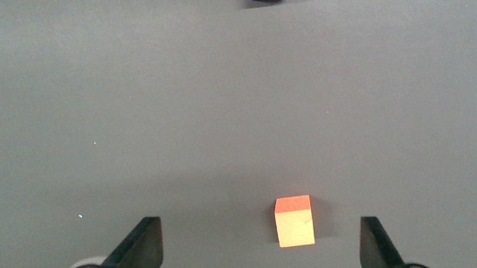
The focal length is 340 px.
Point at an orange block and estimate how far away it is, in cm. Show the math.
Location: (293, 210)
Edge pixels: (291, 197), (297, 245)
Span in the image = √((297 - 291)² + (245 - 197)²) = 48 px
Actual span ≈ 8.0 cm
Depth = focal length · actual span / span in the image = 340 · 8.0 / 48 = 56.7 cm
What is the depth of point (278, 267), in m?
0.64
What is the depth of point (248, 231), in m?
0.63
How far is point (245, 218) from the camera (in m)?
0.63
